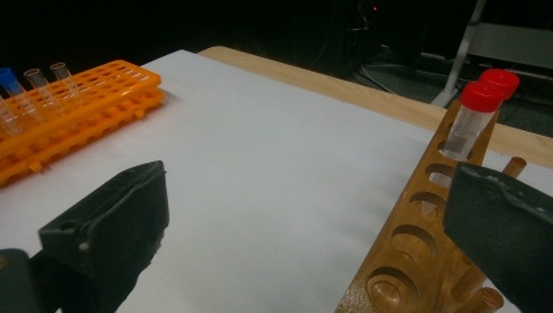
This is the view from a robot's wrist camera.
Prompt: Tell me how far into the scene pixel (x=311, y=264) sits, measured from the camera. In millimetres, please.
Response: 232 millimetres.

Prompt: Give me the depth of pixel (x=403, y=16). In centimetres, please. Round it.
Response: 162 centimetres.

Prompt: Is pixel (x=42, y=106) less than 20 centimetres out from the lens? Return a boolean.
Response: False

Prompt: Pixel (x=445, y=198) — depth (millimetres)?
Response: 167 millimetres.

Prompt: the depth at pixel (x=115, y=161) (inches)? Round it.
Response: 14 inches.

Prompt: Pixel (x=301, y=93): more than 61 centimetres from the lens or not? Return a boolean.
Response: False

